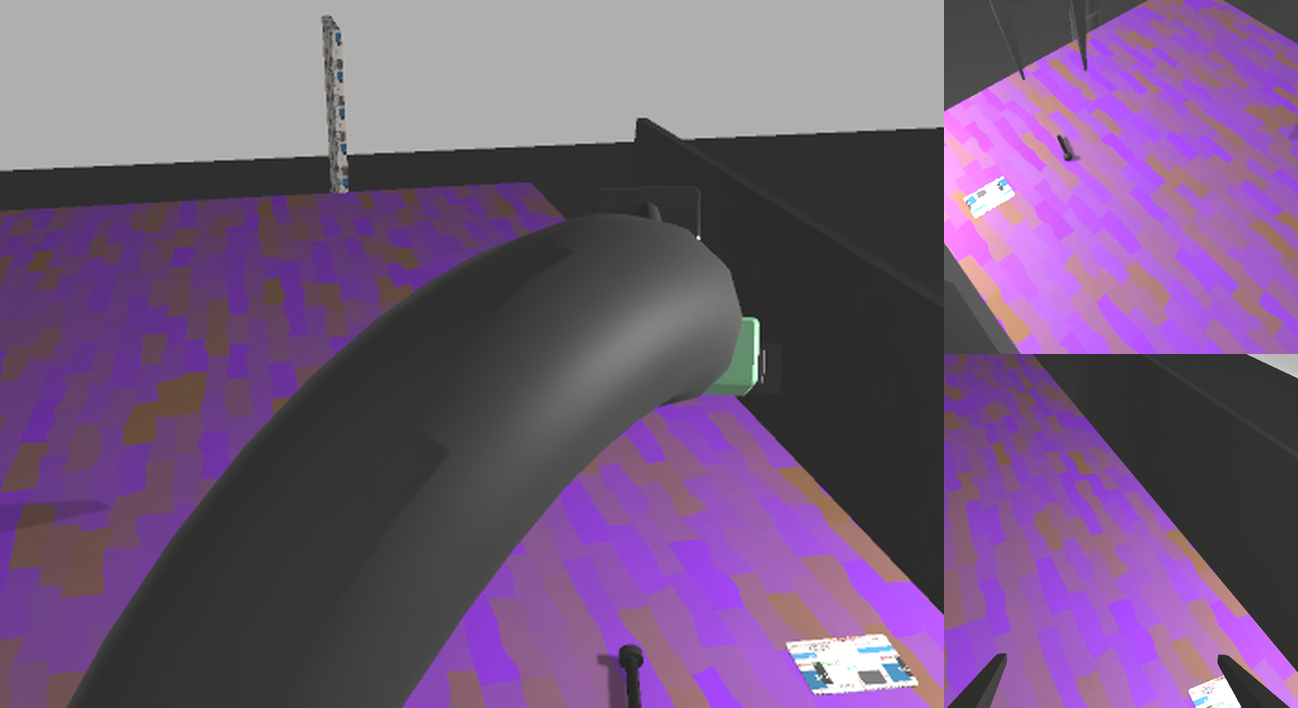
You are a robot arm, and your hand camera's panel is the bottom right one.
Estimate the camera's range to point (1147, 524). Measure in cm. 52 cm.
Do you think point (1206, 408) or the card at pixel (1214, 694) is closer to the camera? The card at pixel (1214, 694).
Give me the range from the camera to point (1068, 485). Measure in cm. 56 cm.
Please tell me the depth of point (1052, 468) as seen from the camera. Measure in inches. 23 in.
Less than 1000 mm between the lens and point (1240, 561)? Yep.
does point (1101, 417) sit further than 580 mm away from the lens Yep.
